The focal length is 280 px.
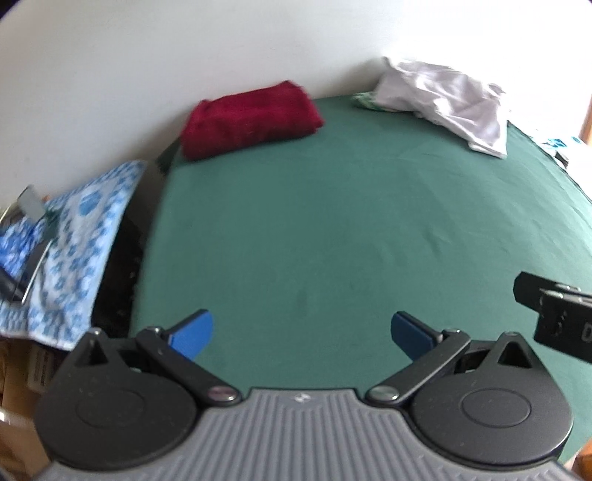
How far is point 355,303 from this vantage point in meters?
0.26

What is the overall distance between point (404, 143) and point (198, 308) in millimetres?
403

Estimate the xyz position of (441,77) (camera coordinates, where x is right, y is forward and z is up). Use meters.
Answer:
(0.292, 0.455, 0.365)

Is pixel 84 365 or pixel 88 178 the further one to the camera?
pixel 88 178

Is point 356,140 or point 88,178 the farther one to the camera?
point 88,178

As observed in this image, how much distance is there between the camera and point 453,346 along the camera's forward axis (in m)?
0.08

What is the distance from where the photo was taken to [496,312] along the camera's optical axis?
0.23m

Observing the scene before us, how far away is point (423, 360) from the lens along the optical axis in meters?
0.07

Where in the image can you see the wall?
(184, 55)

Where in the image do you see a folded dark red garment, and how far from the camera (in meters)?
[251,116], 0.429 meters

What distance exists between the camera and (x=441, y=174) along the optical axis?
0.37 metres

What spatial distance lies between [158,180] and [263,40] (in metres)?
0.44

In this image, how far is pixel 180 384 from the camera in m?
0.06

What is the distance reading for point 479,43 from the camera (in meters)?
0.48

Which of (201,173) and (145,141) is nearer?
(201,173)

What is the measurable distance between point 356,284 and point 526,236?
0.817 ft

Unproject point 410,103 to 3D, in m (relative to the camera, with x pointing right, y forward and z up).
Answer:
(0.211, 0.472, 0.290)

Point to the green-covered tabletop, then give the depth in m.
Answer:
(333, 221), 0.327 m

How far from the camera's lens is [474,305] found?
237 millimetres

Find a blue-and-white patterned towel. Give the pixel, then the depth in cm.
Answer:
[81,229], 40.2 cm

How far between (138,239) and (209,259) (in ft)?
1.57
